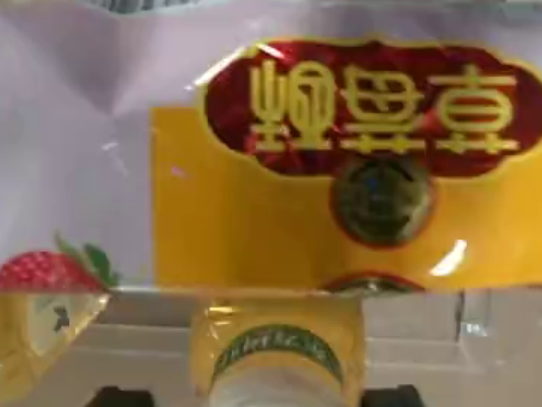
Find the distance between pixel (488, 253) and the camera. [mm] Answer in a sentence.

The image puts pixel (488, 253) at a depth of 104 mm.

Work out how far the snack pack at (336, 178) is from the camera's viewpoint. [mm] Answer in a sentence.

From the lens, the snack pack at (336, 178) is about 103 mm away.

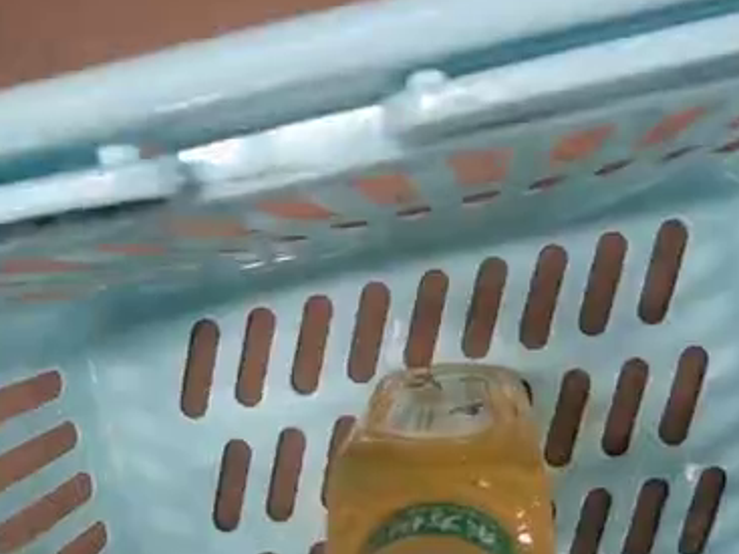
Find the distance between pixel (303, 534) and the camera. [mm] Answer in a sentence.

The image puts pixel (303, 534) at a depth of 302 mm.

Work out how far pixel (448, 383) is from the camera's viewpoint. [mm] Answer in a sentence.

From the lens, pixel (448, 383) is about 260 mm away.

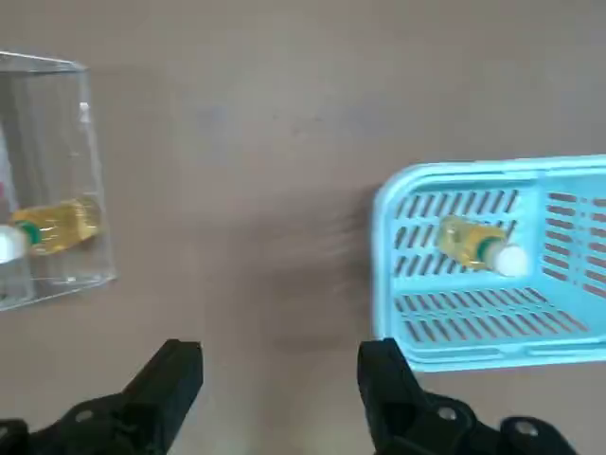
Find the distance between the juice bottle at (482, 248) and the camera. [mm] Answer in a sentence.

The image puts the juice bottle at (482, 248) at a depth of 447 mm.

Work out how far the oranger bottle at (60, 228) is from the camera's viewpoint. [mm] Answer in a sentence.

From the lens, the oranger bottle at (60, 228) is about 463 mm away.

